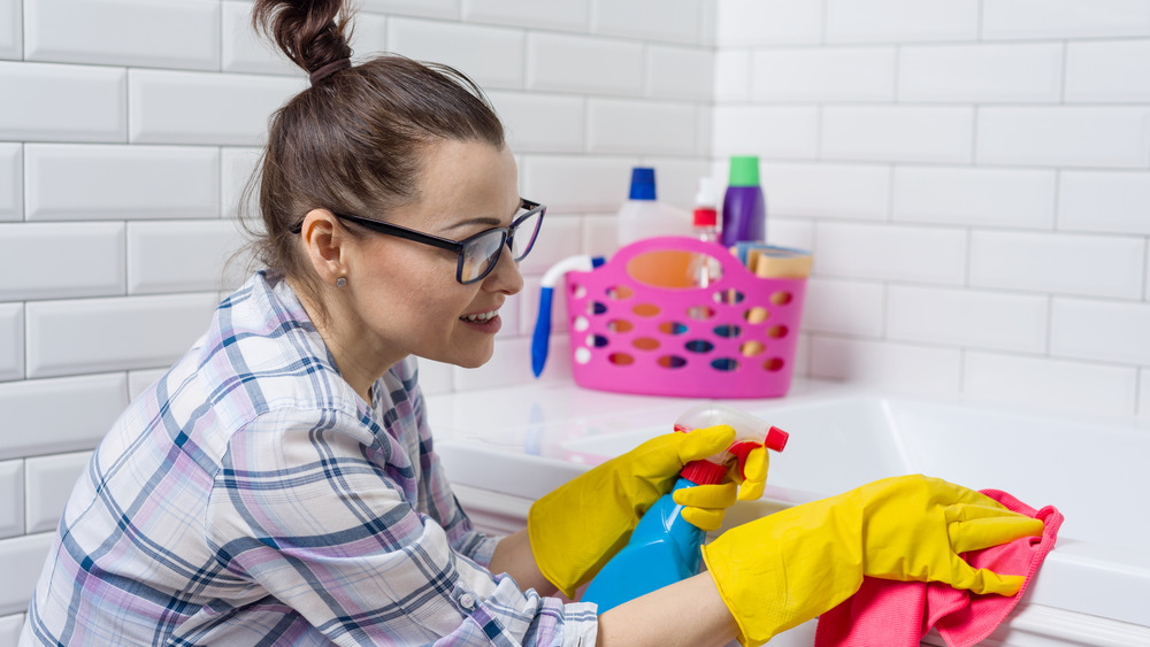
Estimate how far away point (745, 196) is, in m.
1.65
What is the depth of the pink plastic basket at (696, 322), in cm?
156.8
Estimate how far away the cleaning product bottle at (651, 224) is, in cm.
164.2
